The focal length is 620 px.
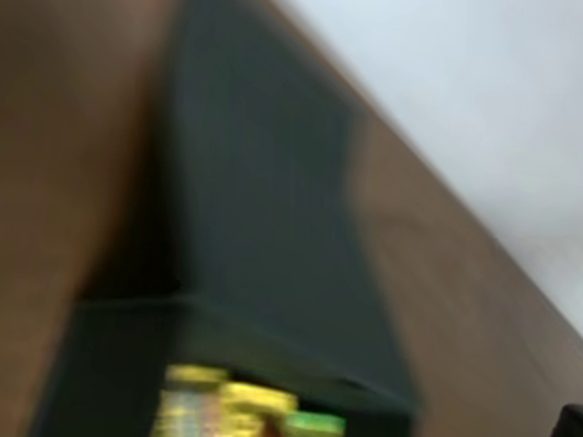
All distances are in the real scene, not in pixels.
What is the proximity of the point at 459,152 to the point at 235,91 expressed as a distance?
31.3 cm

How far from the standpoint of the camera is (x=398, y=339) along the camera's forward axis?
396mm

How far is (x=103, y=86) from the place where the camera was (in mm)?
311

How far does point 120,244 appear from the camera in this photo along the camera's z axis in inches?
12.16

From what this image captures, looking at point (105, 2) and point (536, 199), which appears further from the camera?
point (536, 199)

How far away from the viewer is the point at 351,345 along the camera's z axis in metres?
0.335

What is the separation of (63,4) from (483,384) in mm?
547

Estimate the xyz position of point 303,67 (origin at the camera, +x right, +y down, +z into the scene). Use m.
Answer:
(0.008, -0.112, 0.454)

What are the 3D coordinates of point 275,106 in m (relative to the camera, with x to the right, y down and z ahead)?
(-0.012, -0.077, 0.422)

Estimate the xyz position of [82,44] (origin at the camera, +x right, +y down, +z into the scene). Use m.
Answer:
(-0.106, -0.088, 0.303)

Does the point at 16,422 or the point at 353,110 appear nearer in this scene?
the point at 16,422

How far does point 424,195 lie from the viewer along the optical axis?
0.591 m

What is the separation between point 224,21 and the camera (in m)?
0.391

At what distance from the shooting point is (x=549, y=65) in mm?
510

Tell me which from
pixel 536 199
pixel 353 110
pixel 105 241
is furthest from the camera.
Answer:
pixel 536 199

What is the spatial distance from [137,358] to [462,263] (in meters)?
0.463

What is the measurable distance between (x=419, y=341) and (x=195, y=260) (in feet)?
1.148

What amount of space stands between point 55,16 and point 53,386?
17.6 cm

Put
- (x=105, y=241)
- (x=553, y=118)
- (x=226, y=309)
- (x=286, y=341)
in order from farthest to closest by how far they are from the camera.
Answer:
(x=553, y=118)
(x=105, y=241)
(x=286, y=341)
(x=226, y=309)

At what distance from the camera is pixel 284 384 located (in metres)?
0.347

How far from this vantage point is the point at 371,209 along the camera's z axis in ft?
1.669

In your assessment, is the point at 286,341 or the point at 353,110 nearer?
the point at 286,341

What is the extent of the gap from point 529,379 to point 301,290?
0.544 metres
